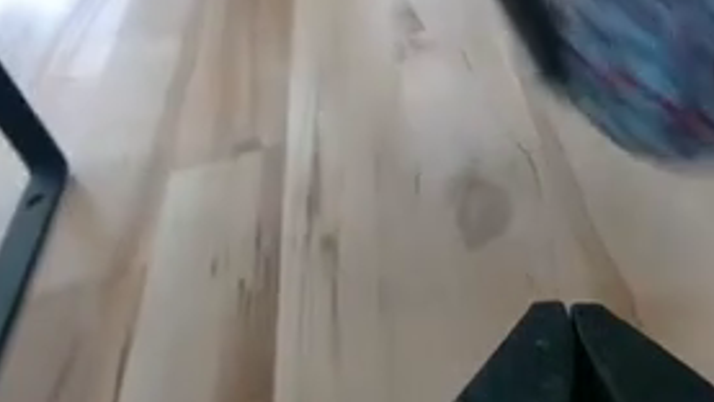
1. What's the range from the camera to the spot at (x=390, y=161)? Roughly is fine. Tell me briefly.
Estimated at 12 inches.
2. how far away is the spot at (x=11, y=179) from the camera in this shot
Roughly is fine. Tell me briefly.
Roughly 14 inches.
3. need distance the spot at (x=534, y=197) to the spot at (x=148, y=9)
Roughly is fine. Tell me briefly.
Straight line: 10 inches.
